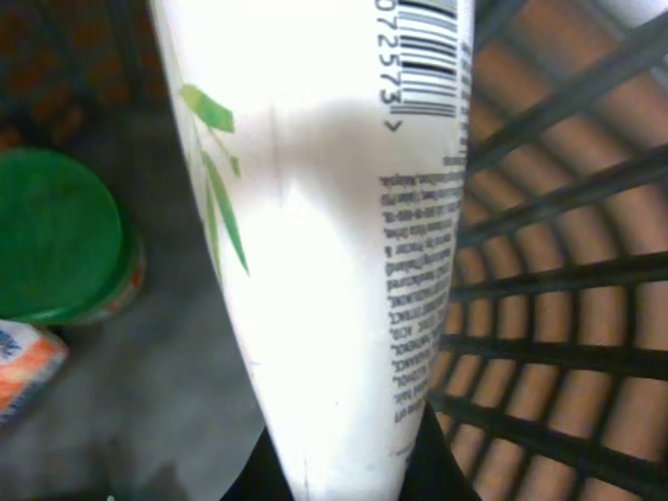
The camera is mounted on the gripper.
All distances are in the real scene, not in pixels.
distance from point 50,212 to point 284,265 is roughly 143 millimetres
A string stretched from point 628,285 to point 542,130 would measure 62 millimetres.
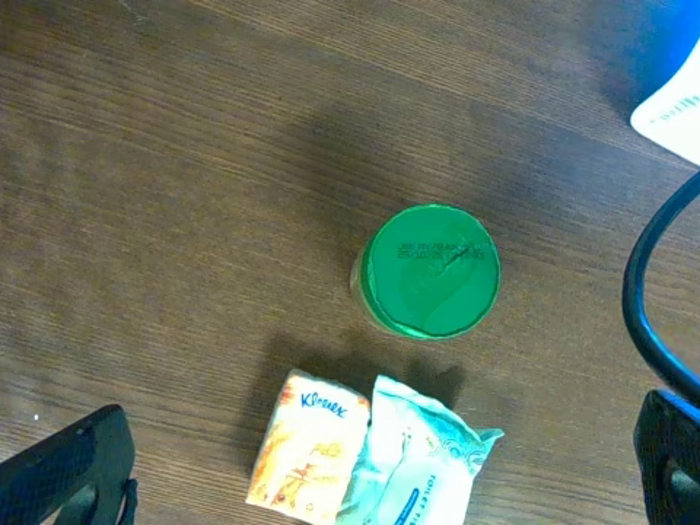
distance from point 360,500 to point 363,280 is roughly 135 millimetres
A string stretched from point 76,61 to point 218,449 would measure 263 millimetres.
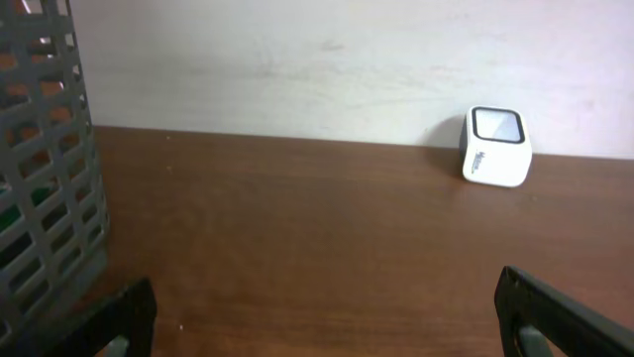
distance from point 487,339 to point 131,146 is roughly 640 millimetres
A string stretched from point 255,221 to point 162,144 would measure 306 millimetres.
